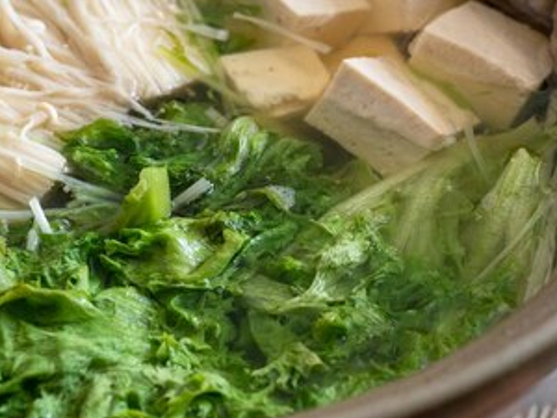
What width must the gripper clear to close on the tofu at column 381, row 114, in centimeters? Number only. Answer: 3
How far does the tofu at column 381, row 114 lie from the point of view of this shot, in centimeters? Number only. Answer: 46
